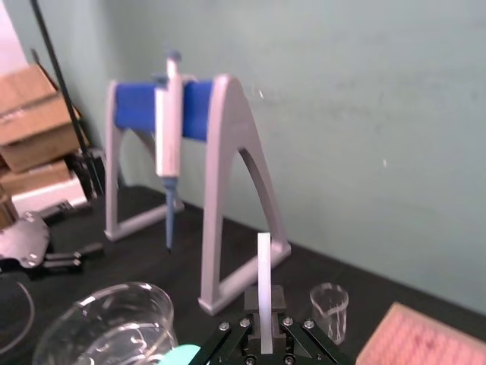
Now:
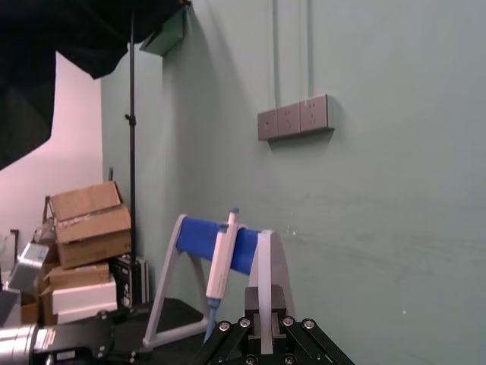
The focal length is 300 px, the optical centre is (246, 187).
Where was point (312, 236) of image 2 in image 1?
[282, 94]
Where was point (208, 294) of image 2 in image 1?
[159, 173]
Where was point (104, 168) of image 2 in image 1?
[24, 50]
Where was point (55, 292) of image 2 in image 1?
[13, 198]
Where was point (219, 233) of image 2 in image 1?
[159, 92]
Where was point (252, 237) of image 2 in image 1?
[205, 92]
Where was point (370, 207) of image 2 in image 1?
[350, 46]
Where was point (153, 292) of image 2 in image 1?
[122, 182]
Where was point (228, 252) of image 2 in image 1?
[176, 115]
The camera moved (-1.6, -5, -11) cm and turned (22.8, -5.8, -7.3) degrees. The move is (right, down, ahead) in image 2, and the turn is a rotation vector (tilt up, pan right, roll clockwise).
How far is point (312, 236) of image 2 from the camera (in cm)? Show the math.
Same point in image 1: (282, 94)
Lens distortion: small
Without the rotation = (282, 94) rotated by (-22.8, 5.8, 7.3) degrees = (315, 223)
Disparity in y = 223 - 236 = -13 px
Pixels from centre = 223 - 187 = 36 px
Depth = (focal length · move down - pixels from centre · move ahead) / disparity = (300 · (-5) - 36 · (-11)) / (-13) = (-1500 - (-396)) / (-13) = -1104 / (-13) = 84.9 cm
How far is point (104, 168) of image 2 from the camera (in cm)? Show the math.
Same point in image 1: (24, 50)
Lens distortion: small
Without the rotation = (24, 50) rotated by (-22.8, 5.8, 7.3) degrees = (96, 161)
Disparity in x = 96 - 104 = -8 px, too small to triangulate
Estimated depth ≈ 247.9 cm
